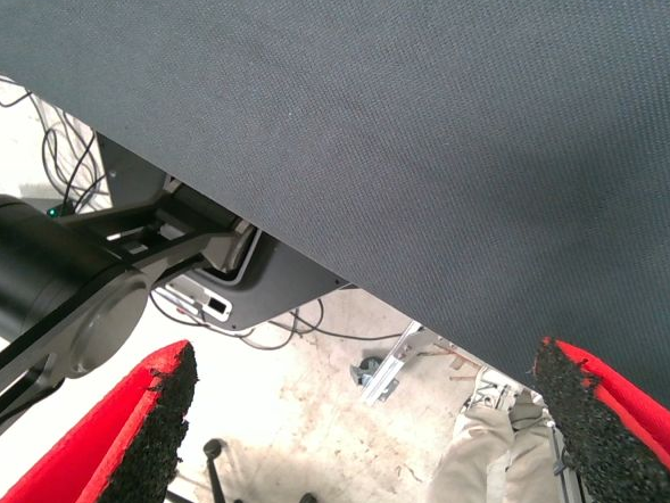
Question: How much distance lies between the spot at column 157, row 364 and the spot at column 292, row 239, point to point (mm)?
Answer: 72

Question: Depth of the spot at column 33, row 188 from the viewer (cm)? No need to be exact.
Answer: 131

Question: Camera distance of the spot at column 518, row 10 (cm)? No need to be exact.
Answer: 10

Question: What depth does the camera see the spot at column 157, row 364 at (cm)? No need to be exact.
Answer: 8

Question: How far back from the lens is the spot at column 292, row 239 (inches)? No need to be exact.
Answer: 6

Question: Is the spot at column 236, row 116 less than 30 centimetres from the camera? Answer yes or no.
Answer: Yes

